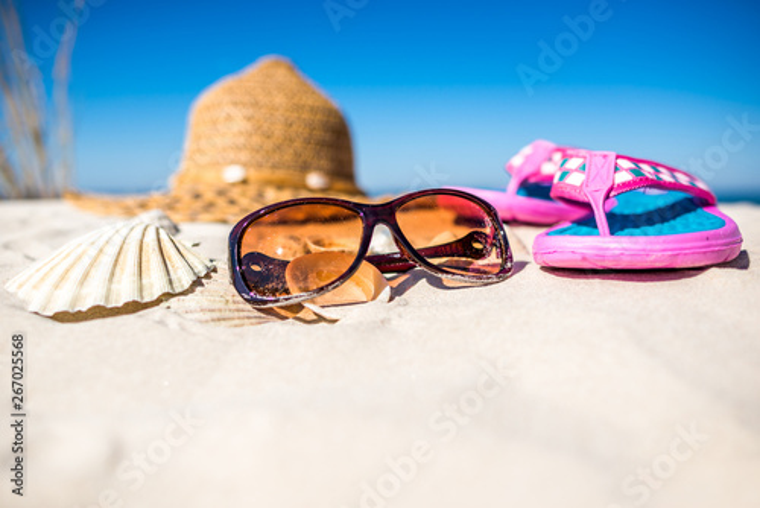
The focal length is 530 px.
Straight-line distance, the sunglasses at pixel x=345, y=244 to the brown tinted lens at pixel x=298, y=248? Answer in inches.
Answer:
1 inch.
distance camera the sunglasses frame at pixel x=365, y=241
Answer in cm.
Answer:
26 centimetres.
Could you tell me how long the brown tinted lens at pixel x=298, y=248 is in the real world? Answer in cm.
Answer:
6 centimetres.
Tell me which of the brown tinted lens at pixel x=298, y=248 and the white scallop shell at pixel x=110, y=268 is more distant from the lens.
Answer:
The brown tinted lens.
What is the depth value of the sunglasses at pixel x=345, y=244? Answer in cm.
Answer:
28 centimetres.
